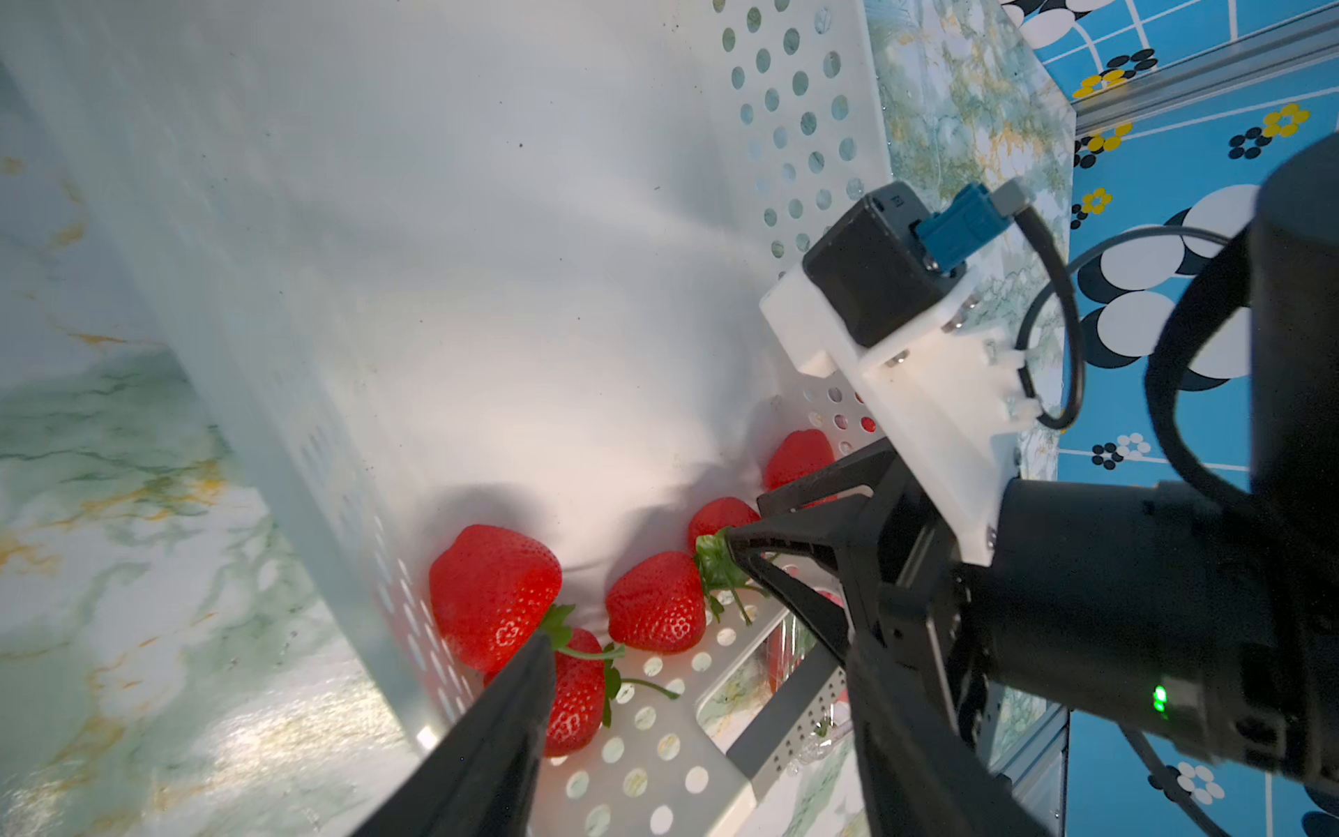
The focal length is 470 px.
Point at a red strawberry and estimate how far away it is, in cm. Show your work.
Location: (653, 602)
Opposite edges: (606, 607), (702, 600)
Size in pixels = √((702 − 606)² + (607 − 600)²) = 96 px
Actual size ≈ 4.1 cm
Distance = focal length × actual size / size in pixels = 470 × 4.1 / 96 = 20.1 cm
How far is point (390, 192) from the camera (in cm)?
15.8
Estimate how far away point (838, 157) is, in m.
0.195
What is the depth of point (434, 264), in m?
0.167
